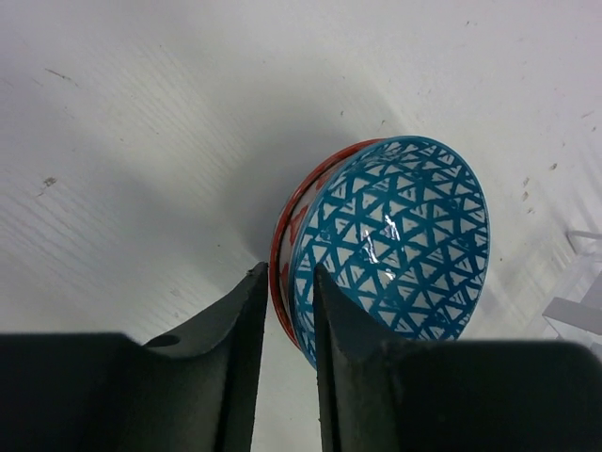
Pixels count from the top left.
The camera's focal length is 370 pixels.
For this image, determine the depth of the blue triangle-patterned round bowl seen at x=395, y=234. In cm, please. Round it. Just the number.
=> 21
For this image, determine the depth of the red-patterned round bowl seen at x=285, y=231. In cm, please. Round it. Just the number.
=> 16
For this image, determine the depth of the spot at x=223, y=100. In cm, please. Round it. Just the number.
=> 19
For this image, determine the depth of the spot at x=137, y=295. In cm, please. Round it. Just the number.
=> 19
For this image, determine the depth of the spot at x=483, y=172. In cm, please. Round it. Just the number.
=> 27
For this image, determine the depth of the spot at x=530, y=269. In cm, please. Round it. Just the number.
=> 30
What's the distance from my viewpoint to the spot at x=311, y=341, in cm? Round it. Just the number.
=> 16
